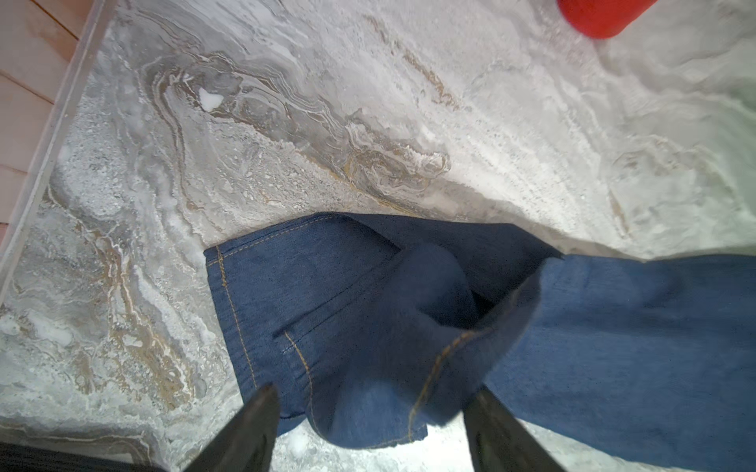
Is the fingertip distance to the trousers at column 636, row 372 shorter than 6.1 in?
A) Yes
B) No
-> B) No
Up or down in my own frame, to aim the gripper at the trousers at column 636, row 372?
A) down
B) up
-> A) down
